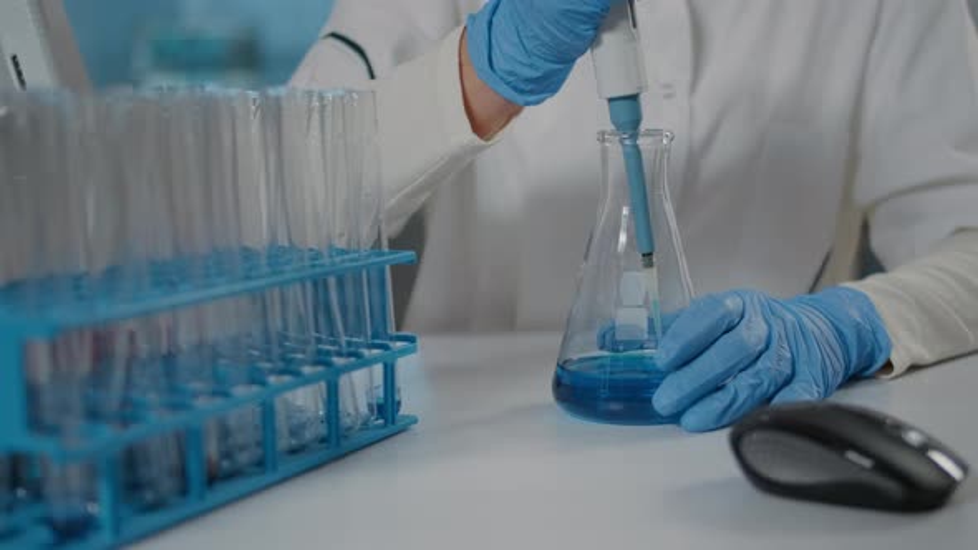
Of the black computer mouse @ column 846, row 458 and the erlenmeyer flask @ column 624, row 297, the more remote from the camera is the erlenmeyer flask.
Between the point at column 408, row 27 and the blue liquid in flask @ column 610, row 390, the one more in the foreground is the blue liquid in flask @ column 610, row 390.
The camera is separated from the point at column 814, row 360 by 82.7 centimeters.
